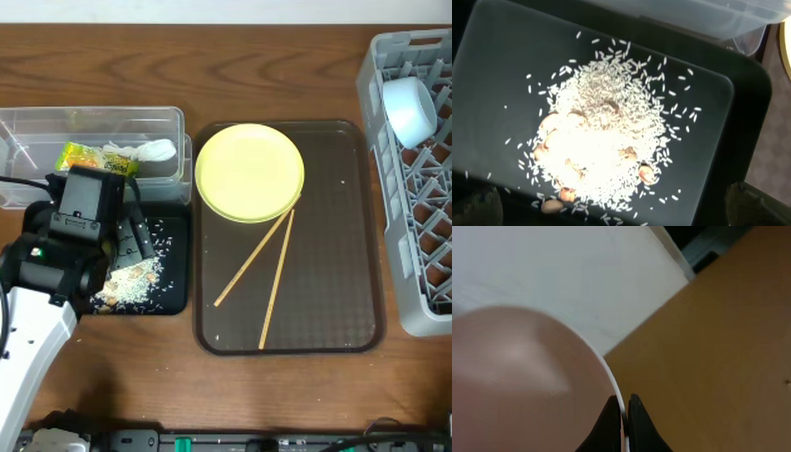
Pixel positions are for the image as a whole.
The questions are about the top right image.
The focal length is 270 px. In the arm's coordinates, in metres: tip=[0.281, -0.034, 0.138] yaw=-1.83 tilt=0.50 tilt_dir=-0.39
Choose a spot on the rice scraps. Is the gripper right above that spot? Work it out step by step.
Rice scraps: at (602, 135)
Going straight down, the gripper lands at: (599, 147)
Error right in the picture ≈ 0.003 m
Error up in the picture ≈ 0.010 m
Picture right, in the arm's axes = (cos(yaw), sin(yaw)) = (cos(-1.83), sin(-1.83)) = (-0.256, -0.967)
Picture up, in the arm's axes = (-sin(yaw), cos(yaw)) = (0.967, -0.256)
Move = error right · picture right + error up · picture up = 0.003 · (-0.256, -0.967) + 0.010 · (0.967, -0.256) = (0.009, -0.005) m
New position = tip + move = (0.281, -0.034) + (0.009, -0.005) = (0.290, -0.039) m
Length of the move = √(0.009² + (-0.005)²) = 0.010 m
Lined up (within 0.02 m)? 0.010 < 0.02, so yes
